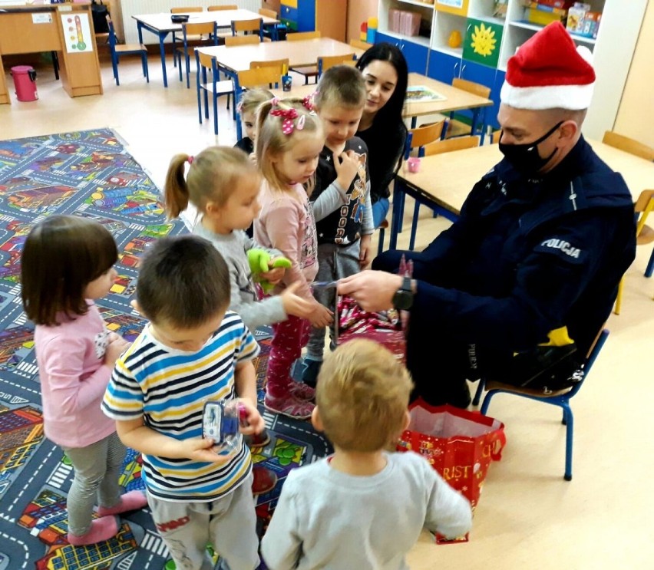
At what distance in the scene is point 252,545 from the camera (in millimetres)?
1595

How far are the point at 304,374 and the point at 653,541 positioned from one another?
1.51 metres

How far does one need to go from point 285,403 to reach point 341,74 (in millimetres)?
1403

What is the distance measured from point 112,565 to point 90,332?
0.88 meters

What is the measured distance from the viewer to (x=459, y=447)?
1868 mm

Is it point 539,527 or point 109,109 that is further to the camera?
point 109,109

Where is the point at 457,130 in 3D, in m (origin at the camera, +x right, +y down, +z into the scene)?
(1.11, -1.31, 4.79)

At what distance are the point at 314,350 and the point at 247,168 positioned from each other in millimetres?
1282

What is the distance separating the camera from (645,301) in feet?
11.1

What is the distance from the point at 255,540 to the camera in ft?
5.32

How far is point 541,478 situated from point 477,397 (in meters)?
0.44

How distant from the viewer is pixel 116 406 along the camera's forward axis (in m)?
1.25

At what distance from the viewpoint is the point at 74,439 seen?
154 centimetres

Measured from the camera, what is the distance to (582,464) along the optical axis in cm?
233

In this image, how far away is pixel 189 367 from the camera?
1282mm

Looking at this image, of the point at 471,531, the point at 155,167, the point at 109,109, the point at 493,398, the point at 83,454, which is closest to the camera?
the point at 83,454

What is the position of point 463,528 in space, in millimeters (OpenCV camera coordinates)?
(276, 494, 1146)

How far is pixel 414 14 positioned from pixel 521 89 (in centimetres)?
605

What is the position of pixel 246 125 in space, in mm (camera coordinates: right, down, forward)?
(-378, -744, 2637)

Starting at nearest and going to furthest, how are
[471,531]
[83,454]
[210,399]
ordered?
[210,399]
[83,454]
[471,531]

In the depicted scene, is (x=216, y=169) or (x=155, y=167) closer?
(x=216, y=169)

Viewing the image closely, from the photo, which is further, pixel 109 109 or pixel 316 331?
pixel 109 109

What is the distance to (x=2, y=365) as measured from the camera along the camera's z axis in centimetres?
274
